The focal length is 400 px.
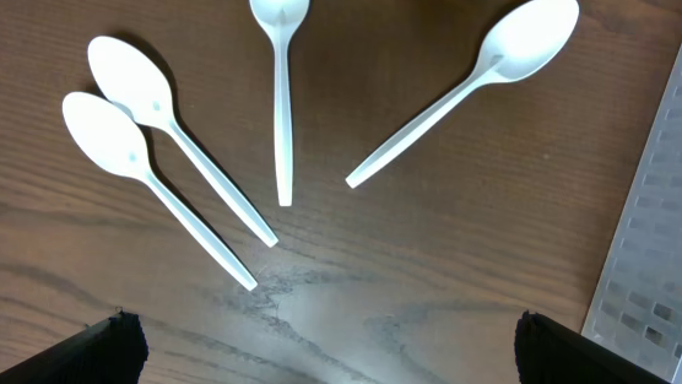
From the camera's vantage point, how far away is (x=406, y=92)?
25.3 cm

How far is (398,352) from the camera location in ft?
0.885

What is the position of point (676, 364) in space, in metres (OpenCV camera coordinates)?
(0.151, 0.078, 0.183)

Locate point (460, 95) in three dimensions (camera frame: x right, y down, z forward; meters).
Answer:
(0.073, -0.060, 0.248)

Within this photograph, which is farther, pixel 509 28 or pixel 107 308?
pixel 107 308

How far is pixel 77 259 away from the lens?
265mm

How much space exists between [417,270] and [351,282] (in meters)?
0.044

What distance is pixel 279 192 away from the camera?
25.9 cm

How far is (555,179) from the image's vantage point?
0.258 metres

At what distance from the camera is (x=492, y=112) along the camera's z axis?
0.254 metres

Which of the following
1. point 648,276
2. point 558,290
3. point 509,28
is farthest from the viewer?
point 558,290

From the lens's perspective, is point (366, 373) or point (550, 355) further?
point (366, 373)

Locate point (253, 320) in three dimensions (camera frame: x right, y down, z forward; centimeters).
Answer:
(-6.0, 8.8, 26.8)

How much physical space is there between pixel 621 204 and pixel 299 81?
0.219 m

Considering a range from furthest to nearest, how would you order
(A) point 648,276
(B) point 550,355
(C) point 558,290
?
(C) point 558,290
(A) point 648,276
(B) point 550,355

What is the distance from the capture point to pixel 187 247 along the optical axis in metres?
0.264

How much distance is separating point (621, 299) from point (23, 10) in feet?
1.355

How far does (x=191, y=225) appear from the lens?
0.853 ft

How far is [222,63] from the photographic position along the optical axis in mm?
252

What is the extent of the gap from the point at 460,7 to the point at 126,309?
0.296 m

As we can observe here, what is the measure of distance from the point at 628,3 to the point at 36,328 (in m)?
0.445

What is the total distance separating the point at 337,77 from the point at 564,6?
0.137m

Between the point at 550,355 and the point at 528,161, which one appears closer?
the point at 550,355
